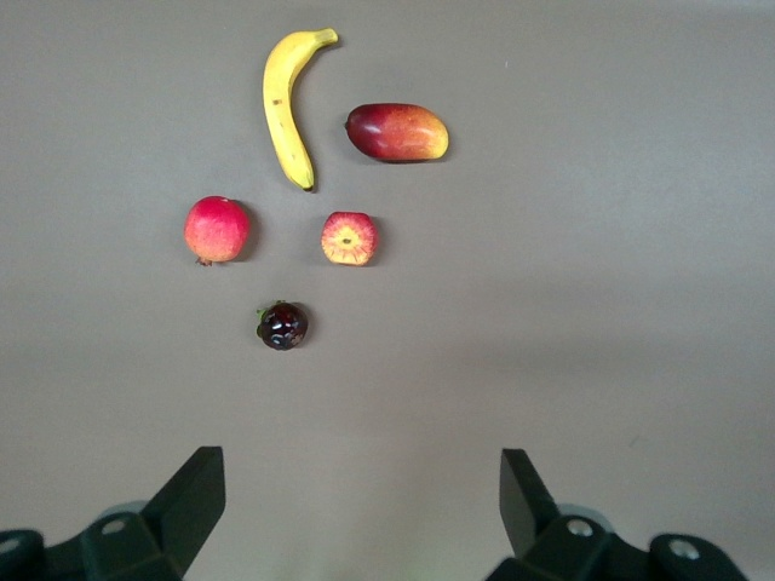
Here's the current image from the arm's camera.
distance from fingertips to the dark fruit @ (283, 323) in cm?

43.4

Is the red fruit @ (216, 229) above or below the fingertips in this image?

above

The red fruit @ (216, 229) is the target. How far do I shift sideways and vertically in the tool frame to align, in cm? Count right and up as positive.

[-19.4, 10.6]

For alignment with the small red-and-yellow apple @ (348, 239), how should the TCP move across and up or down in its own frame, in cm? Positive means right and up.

[-4.1, 9.4]

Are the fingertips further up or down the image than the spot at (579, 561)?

up

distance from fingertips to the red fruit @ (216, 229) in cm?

44.9

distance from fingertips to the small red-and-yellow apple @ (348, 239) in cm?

40.6

